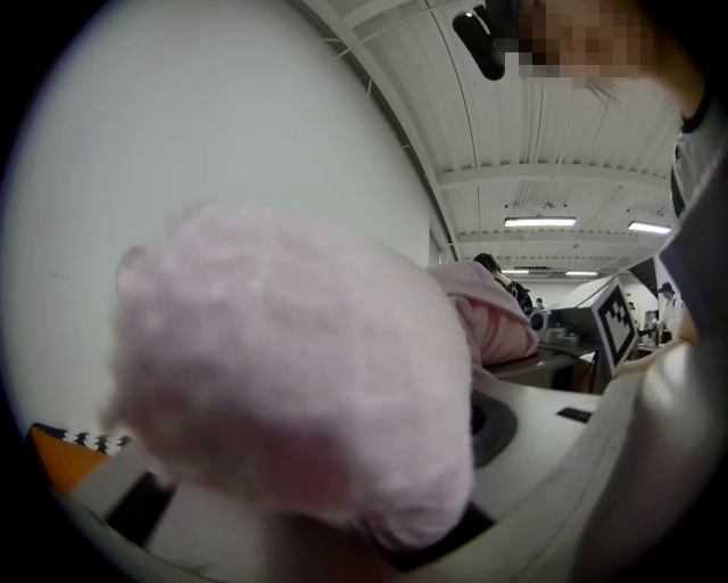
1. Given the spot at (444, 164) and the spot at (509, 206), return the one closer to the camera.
The spot at (444, 164).
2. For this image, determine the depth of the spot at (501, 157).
1.45 m.
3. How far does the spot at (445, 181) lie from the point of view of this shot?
1.95 m.
